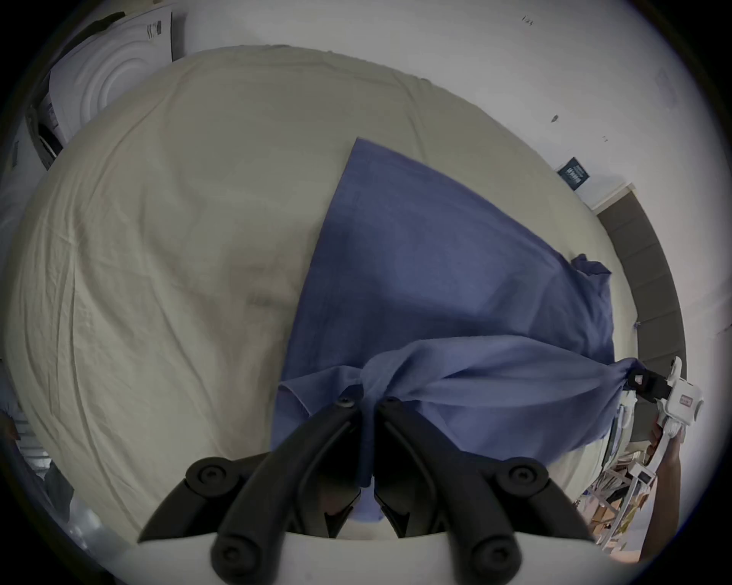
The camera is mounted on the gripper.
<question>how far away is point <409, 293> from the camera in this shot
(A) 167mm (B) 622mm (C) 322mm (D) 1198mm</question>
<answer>A</answer>
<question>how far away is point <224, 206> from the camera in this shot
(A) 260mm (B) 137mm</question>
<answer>B</answer>
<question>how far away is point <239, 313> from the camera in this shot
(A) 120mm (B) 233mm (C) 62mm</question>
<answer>A</answer>
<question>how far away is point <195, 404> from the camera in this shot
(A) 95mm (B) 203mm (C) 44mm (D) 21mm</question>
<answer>A</answer>
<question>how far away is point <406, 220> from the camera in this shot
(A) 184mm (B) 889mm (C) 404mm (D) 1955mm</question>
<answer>A</answer>
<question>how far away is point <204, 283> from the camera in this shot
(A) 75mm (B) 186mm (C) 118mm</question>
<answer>C</answer>
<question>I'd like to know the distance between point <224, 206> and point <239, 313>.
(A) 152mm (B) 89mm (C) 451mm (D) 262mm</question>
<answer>B</answer>
